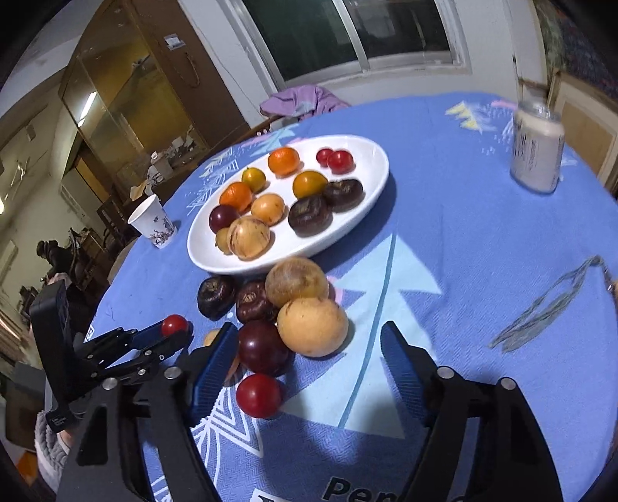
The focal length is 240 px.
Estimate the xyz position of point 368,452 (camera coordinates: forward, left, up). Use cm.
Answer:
(10.5, -3.4, -11.3)

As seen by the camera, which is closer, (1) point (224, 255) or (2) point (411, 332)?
(2) point (411, 332)

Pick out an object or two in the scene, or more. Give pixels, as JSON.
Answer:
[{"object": "white plate", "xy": [371, 182]}]

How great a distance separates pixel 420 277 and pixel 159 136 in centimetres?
177.6

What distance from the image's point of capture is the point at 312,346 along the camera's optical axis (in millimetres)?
138

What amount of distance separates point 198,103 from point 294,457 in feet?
4.668

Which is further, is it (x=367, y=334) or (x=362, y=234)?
(x=362, y=234)

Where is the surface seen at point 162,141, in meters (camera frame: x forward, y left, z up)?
(1.293, 1.063, 0.876)

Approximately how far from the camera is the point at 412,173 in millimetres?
249

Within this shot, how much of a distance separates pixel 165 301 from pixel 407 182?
0.338 metres

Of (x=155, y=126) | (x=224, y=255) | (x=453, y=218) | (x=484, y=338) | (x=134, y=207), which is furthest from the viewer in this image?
(x=134, y=207)

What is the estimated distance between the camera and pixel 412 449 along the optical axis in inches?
3.81

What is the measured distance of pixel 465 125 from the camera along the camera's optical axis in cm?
27.7

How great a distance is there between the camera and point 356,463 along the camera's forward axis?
0.338ft

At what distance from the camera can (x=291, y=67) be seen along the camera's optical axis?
110.7 centimetres

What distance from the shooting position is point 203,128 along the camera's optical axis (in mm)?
1027

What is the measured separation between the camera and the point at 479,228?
0.564ft

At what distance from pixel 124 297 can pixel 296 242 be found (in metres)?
0.348
